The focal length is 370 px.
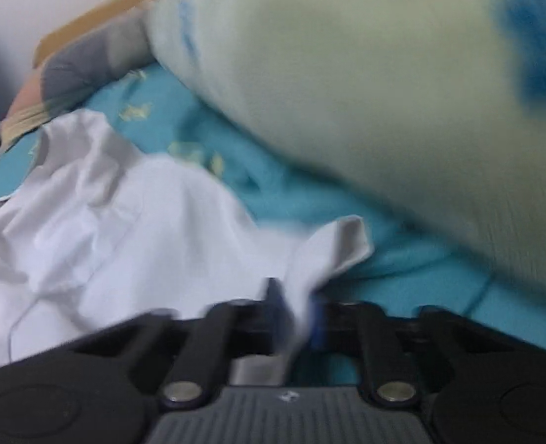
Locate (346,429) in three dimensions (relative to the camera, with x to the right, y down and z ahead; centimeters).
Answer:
(1.1, 3.3, 5.0)

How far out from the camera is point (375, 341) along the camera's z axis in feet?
0.25

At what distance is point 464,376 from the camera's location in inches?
2.29

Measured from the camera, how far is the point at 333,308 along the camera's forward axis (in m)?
0.10

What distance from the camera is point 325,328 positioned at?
94mm

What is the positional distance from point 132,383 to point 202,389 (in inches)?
0.52

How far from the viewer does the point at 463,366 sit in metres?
0.06

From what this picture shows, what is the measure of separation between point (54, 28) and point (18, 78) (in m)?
0.24

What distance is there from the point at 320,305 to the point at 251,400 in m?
0.05

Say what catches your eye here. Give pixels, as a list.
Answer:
- pale green fleece blanket [433, 64]

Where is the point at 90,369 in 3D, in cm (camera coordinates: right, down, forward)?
(-3.6, 2.9, 6.2)

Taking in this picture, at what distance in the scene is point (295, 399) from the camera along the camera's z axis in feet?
0.19

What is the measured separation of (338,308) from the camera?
0.332ft

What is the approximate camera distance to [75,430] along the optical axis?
46 mm
